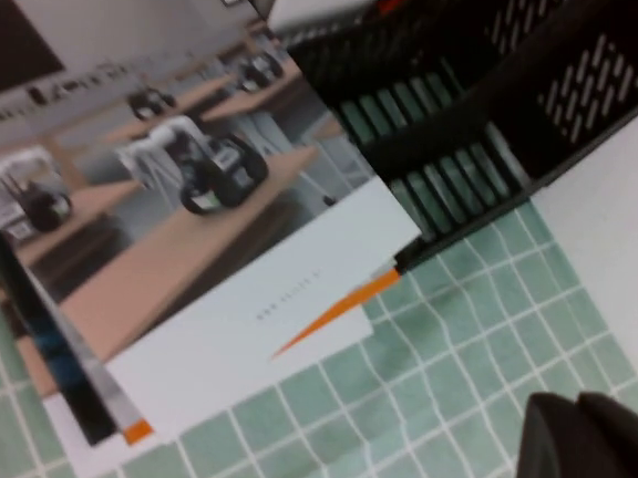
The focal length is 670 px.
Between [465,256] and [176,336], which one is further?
[465,256]

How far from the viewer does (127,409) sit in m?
0.308

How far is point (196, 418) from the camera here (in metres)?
0.315

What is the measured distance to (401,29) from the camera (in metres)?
0.570

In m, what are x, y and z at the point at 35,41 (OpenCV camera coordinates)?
(-0.147, -0.102, 0.349)

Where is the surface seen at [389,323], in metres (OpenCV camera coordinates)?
(0.055, 0.067, 0.524)

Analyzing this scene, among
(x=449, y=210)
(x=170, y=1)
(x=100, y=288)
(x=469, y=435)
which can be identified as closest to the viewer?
(x=100, y=288)

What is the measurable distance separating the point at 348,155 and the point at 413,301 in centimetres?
16.9

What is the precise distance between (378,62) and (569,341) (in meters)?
0.301

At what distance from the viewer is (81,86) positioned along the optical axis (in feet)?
1.156

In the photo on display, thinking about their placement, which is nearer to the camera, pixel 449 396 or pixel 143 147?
pixel 143 147

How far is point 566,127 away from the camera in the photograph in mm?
604

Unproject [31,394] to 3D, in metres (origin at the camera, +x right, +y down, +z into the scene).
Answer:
(-0.168, 0.091, 0.388)

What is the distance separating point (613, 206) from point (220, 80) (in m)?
0.380

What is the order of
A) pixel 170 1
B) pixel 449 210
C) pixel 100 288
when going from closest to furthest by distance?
pixel 100 288, pixel 170 1, pixel 449 210

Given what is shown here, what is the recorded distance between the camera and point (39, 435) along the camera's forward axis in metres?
0.381

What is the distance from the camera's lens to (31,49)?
34.6 cm

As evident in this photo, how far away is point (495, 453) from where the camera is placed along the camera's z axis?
523 millimetres

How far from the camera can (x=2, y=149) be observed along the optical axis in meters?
0.319

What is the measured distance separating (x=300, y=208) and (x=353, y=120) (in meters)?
0.204

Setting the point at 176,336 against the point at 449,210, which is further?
the point at 449,210

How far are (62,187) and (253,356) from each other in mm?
126

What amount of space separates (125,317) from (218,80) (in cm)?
15.9
